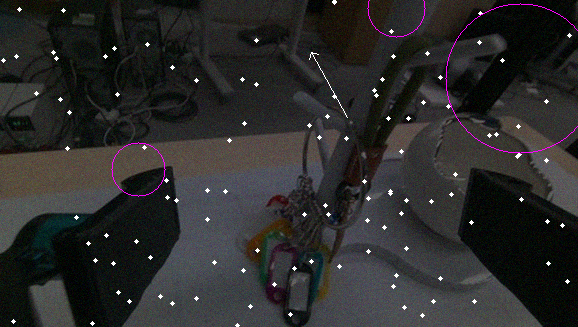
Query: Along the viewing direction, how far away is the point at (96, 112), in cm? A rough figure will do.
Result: ~125 cm
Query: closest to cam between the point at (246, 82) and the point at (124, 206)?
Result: The point at (124, 206)
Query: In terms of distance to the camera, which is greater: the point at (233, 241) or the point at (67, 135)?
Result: The point at (67, 135)
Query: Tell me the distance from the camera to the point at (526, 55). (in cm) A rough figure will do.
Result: ~112 cm
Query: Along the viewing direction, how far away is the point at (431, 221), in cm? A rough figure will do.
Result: ~28 cm
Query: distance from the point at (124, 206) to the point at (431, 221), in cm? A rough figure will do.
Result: ~28 cm
